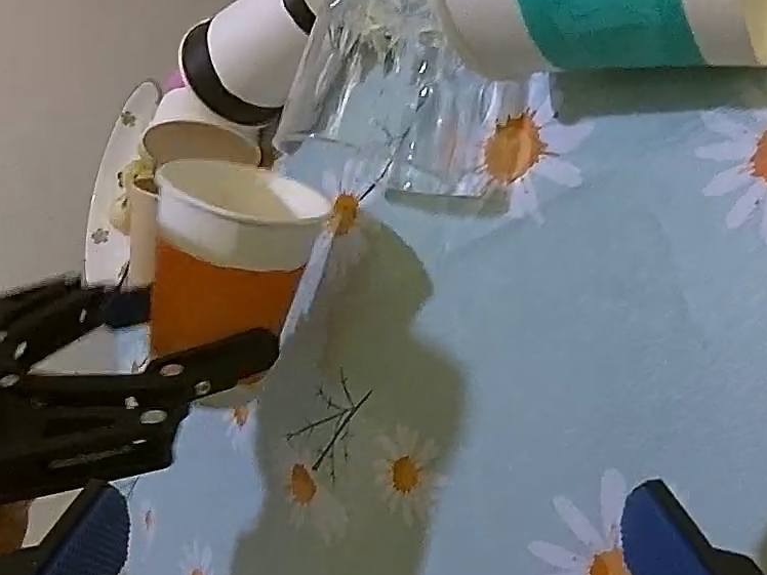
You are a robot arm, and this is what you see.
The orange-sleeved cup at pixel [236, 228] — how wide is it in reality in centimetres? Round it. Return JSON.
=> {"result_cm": 6}
